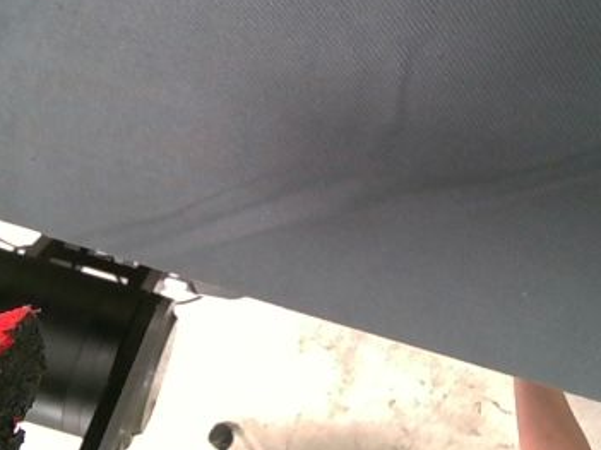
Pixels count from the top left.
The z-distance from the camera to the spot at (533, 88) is 162 millimetres.
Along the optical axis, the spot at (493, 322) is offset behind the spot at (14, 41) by 41 millimetres.
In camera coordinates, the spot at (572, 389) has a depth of 228 millimetres.
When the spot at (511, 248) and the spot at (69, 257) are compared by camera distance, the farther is the spot at (69, 257).
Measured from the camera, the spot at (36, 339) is 97 millimetres away.
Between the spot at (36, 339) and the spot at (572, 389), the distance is 189 millimetres.
